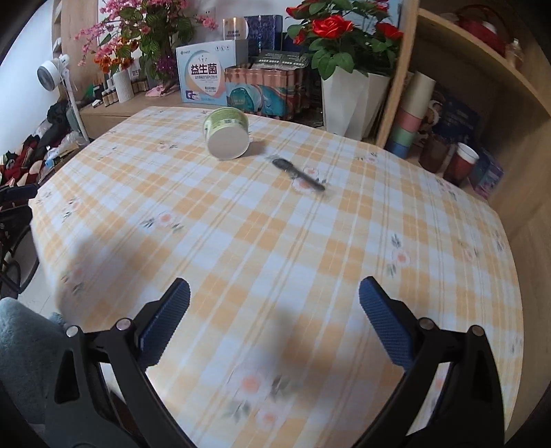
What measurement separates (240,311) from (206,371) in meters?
0.072

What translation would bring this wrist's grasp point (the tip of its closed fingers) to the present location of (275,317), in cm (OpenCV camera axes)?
(-0.2, 5.7, 6.3)

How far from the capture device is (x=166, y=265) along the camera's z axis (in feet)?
0.718

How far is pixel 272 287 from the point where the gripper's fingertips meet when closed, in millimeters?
90

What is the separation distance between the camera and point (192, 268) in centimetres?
22.0

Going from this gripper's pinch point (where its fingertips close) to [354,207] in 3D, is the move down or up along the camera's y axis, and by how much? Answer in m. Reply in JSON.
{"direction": "up", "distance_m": 0.056}

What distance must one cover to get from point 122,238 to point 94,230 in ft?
0.229

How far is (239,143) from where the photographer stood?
0.332 m

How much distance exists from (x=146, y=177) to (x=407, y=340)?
0.399 m

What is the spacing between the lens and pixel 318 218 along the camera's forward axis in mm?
278

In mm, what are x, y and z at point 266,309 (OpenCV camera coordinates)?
(-9, 87, 197)

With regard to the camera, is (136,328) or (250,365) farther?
(250,365)

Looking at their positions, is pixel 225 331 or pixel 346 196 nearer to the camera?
pixel 225 331

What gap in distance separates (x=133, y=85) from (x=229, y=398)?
4.817 feet

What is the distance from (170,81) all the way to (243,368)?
1152 millimetres

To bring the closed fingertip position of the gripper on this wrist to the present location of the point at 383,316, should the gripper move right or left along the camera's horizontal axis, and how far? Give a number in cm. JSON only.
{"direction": "right", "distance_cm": 4.7}

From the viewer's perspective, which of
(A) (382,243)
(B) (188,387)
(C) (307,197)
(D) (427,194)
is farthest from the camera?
(D) (427,194)

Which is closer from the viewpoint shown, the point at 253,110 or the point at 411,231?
the point at 411,231

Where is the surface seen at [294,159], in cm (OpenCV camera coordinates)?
(3.3, -11.0, 36.5)

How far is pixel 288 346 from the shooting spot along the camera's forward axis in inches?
6.80

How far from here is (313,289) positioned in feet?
0.698

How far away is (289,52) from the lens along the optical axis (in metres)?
0.507

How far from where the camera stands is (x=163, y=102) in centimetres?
70.1

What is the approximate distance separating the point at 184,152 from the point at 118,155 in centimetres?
18.7

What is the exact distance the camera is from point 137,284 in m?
0.199

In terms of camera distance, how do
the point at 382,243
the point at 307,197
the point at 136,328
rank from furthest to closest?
1. the point at 307,197
2. the point at 382,243
3. the point at 136,328

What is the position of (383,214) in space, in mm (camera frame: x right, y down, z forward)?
(162, -11, 290)
